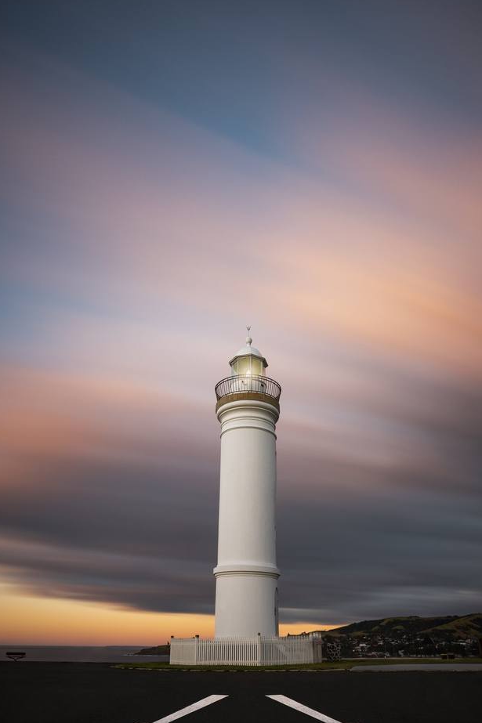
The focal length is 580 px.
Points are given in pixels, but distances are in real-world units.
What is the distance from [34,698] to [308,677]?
29.2 feet

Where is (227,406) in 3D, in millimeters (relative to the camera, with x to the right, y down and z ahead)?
(-719, 2500, 31297)

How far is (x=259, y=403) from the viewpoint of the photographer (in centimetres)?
3050

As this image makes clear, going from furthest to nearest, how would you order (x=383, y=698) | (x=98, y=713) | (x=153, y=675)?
(x=153, y=675)
(x=383, y=698)
(x=98, y=713)

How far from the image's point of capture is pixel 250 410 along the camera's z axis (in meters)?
30.6

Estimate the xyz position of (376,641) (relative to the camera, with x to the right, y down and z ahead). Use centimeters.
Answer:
(1763, 3650, 7331)

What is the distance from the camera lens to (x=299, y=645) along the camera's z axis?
26075 mm

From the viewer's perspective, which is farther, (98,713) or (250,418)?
(250,418)

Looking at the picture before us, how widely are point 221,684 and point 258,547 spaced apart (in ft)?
42.2

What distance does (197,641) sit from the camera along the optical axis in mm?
25286

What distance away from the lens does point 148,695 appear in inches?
470

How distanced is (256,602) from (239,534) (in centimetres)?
327

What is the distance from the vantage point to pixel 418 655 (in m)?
41.2

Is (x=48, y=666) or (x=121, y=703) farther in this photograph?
(x=48, y=666)

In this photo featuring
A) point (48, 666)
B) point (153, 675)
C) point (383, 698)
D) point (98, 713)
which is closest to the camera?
point (98, 713)

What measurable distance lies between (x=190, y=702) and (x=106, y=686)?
5.03m

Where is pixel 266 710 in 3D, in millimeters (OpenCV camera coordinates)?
(424, 5901, 9492)

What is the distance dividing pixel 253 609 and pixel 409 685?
511 inches

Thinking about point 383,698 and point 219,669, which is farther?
point 219,669

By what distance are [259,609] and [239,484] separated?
6.06 metres

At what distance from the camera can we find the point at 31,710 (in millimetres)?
9940

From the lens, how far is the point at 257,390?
102ft

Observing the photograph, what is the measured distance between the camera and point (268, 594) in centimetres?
2732
